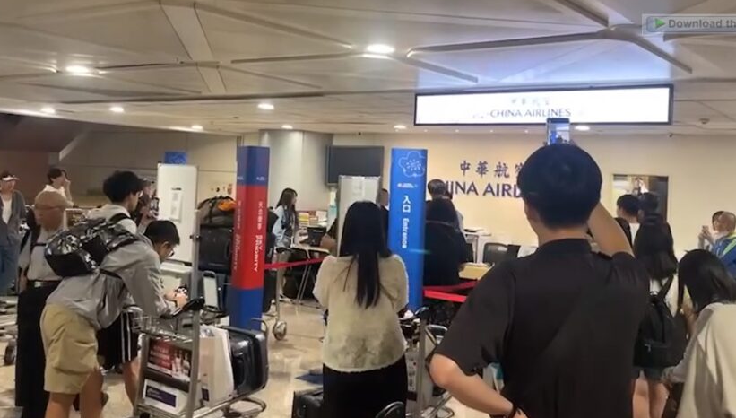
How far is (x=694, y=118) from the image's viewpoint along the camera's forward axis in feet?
22.6

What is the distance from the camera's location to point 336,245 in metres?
5.02

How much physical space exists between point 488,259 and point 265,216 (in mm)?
3699

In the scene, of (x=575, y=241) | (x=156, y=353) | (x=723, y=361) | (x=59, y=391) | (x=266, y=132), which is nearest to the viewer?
(x=723, y=361)

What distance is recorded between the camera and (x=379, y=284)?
2932 millimetres

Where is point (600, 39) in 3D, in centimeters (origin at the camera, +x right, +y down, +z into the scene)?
(124, -90, 350)

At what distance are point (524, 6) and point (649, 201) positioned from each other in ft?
5.90

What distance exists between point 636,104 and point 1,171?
12403 mm

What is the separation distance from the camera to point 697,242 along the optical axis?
8.96 m

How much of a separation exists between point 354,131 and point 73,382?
29.5ft

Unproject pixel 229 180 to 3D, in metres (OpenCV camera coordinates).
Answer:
(-2.85, -0.58, 13.85)

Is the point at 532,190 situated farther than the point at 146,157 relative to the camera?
No

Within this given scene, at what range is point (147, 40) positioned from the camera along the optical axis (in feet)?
14.1

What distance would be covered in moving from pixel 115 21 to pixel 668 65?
331cm

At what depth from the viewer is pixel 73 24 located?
391 centimetres

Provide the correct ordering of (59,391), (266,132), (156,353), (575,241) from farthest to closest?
(266,132)
(156,353)
(59,391)
(575,241)

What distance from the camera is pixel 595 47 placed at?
3.70 meters

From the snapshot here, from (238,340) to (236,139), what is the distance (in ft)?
33.6

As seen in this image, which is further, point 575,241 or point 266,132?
point 266,132

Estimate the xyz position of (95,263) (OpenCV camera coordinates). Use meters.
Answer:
(-1.34, 0.27, 3.34)

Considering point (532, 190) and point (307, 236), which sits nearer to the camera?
point (532, 190)

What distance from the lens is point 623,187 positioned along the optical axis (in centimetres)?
958

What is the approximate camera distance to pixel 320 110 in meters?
8.21
